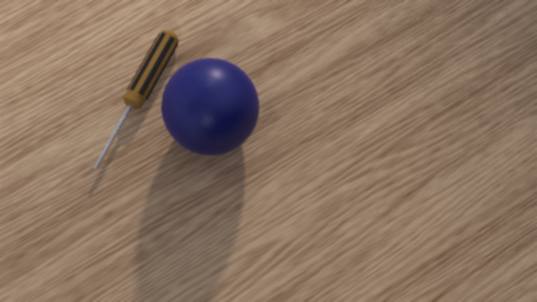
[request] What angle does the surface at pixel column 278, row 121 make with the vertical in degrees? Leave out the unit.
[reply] 90
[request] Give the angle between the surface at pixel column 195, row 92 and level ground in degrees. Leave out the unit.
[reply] 10
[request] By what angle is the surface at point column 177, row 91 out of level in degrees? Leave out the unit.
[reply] 35
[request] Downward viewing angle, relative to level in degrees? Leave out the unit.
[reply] 75
